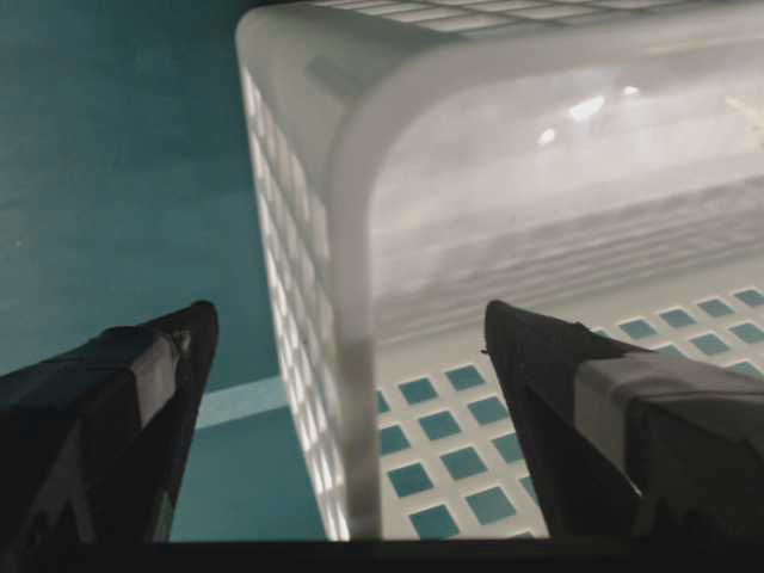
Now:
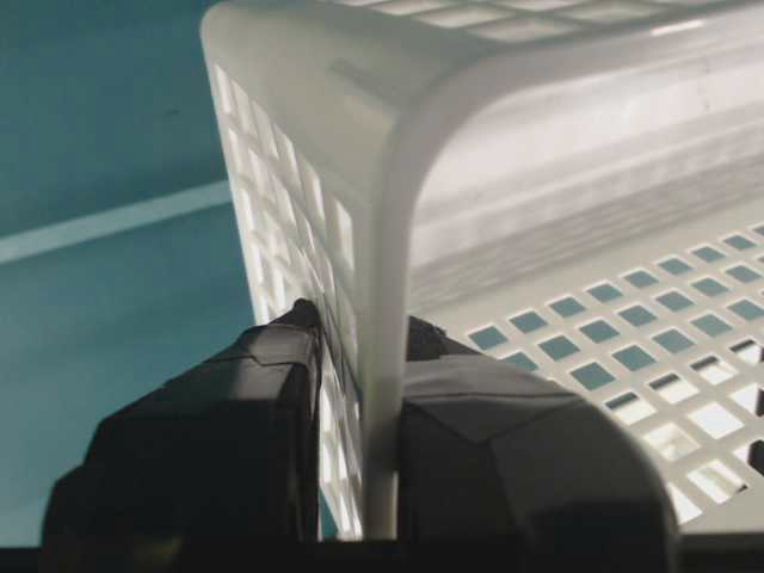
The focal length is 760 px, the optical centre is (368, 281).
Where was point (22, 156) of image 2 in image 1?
[202, 268]
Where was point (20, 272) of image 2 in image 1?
hidden
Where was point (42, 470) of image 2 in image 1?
out of view
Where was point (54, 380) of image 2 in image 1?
out of view
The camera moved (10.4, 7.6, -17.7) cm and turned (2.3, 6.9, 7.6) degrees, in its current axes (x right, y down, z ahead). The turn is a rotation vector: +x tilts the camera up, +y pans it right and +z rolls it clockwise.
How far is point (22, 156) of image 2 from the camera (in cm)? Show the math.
In image 1: (202, 268)
Lens distortion: small
With the camera's turn undone = (202, 268) rotated by (-2.3, -6.9, -7.6) degrees = (105, 328)
Parallax in y = 328 − 156 = 172 px
Pixels from centre = 328 − 281 = 47 px
Depth = (focal length × move down − pixels from centre × move ahead) ÷ parallax = (760 × 7.6 − 47 × (-17.7)) ÷ 172 = (5776 − (-831.9)) ÷ 172 = 6607.9 ÷ 172 = 38.4 cm
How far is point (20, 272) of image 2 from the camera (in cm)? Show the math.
In image 1: hidden, so can't triangulate
Estimated depth ≈ 40.4 cm
